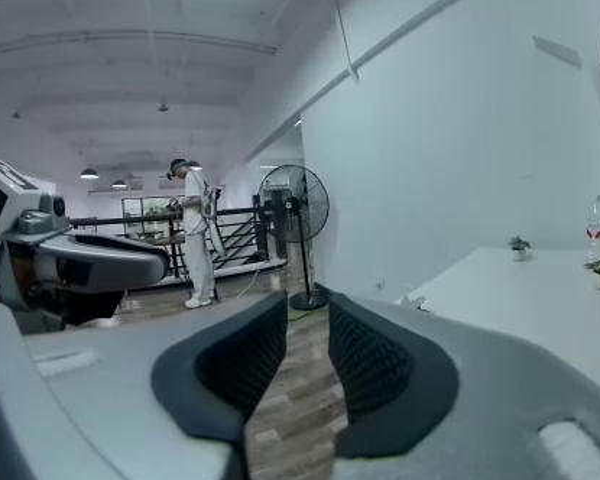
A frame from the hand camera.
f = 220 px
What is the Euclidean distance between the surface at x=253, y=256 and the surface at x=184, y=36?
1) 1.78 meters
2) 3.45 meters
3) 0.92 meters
2
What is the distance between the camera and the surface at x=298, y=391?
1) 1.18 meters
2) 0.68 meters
1
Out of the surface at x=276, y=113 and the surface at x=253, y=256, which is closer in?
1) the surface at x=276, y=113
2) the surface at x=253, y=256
1
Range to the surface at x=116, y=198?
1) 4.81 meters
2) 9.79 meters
1
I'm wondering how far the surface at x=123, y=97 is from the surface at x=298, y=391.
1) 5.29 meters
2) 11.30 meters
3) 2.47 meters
1
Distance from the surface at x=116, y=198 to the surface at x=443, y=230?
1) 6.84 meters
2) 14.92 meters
1
